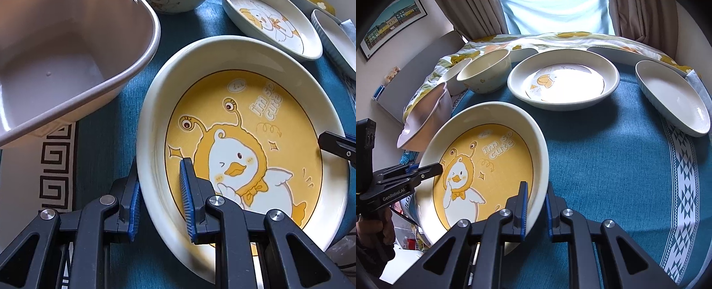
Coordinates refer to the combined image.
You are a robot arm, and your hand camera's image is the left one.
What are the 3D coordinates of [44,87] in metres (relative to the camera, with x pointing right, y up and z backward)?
(-0.098, 0.039, -0.117)

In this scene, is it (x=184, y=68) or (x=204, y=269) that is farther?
(x=184, y=68)

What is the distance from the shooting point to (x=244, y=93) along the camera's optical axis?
0.15m

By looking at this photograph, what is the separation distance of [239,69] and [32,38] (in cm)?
18.2

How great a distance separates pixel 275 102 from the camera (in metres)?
0.16

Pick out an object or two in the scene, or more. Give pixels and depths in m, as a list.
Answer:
- yellow duck plate (244,148): 0.141 m
- pink basin (44,57): 0.122 m

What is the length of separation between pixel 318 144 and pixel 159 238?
0.16m

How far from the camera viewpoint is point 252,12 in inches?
8.09

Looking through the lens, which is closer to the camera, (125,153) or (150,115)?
(150,115)

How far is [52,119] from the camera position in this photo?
6.2cm

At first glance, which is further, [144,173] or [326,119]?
[326,119]

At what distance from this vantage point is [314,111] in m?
0.16

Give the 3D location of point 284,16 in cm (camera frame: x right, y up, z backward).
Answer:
(17.3, 18.9, -22.6)

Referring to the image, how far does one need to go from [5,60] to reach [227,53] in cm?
18.5

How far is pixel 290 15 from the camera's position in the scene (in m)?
0.22

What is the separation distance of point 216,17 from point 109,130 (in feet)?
0.57

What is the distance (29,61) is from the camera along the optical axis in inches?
4.61

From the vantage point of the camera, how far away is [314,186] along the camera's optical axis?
0.14 m
